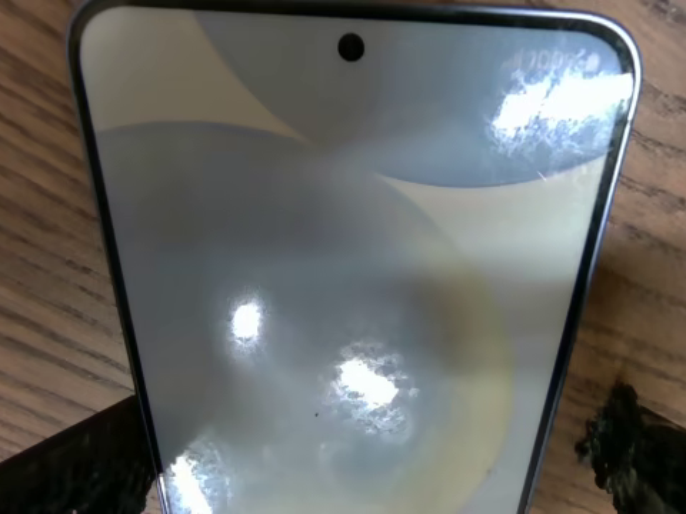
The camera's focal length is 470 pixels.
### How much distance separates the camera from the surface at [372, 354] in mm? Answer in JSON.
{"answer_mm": 81}

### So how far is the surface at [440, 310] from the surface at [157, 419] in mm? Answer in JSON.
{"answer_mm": 58}

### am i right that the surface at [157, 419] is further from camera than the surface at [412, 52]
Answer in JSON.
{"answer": true}

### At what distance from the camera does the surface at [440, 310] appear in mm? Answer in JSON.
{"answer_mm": 76}

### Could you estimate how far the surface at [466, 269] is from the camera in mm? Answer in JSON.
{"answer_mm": 73}

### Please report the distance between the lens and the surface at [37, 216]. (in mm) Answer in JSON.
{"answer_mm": 84}

